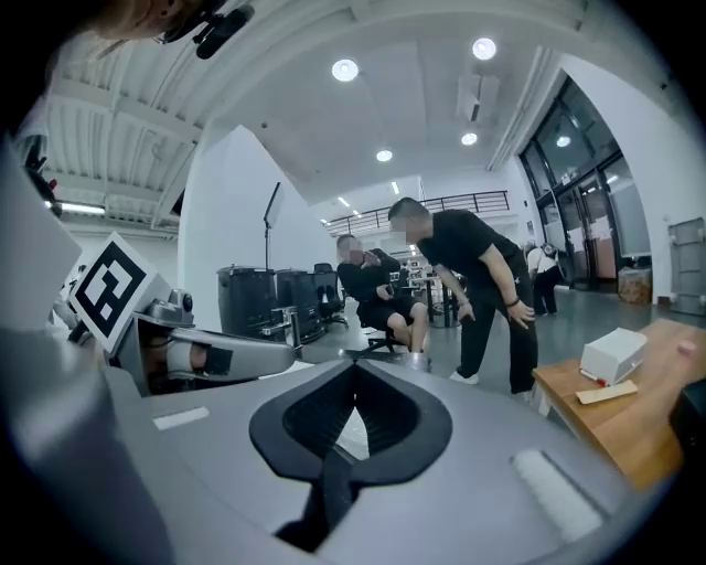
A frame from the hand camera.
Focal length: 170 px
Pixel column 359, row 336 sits 8 ft from the camera.
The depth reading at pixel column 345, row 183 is 22 ft.
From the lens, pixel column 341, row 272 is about 5 ft away.
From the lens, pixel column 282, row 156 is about 16 ft away.
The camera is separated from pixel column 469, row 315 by 3 ft.
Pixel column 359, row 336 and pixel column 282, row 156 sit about 21 ft from each other.
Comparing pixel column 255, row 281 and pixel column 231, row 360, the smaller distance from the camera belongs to pixel column 231, row 360.
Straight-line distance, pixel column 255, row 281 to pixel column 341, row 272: 3 ft.
